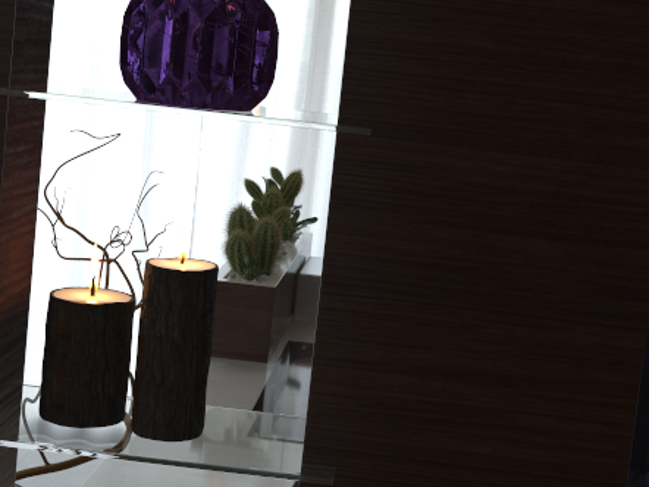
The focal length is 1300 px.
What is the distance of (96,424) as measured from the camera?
1.15 m

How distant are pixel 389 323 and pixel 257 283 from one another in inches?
91.9

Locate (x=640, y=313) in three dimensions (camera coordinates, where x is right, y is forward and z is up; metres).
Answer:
(0.26, 1.07, -0.06)

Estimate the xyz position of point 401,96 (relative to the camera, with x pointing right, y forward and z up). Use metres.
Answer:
(0.06, 1.06, 0.12)

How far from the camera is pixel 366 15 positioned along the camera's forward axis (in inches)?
41.4

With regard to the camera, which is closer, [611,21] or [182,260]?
[611,21]

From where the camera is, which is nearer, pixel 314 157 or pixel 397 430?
pixel 397 430

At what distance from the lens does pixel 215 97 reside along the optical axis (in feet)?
3.48

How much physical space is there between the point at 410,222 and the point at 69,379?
329mm

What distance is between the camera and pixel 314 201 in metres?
5.15

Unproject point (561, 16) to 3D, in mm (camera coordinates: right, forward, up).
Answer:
(193, 1039, 184)

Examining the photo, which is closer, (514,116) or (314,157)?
(514,116)

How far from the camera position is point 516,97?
41.4 inches

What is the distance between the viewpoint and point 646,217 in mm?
1057

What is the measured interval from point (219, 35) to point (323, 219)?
13.4 feet

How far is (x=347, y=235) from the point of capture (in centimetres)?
108

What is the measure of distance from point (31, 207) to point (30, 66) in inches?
5.3

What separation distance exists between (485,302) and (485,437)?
12 centimetres

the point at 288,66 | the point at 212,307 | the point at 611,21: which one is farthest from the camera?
the point at 288,66

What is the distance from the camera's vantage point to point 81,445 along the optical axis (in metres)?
1.11

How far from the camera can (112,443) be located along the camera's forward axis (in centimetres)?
112

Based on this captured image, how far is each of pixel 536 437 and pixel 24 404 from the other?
0.47 metres

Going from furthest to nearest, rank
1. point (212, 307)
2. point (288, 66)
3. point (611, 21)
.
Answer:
point (288, 66) → point (212, 307) → point (611, 21)
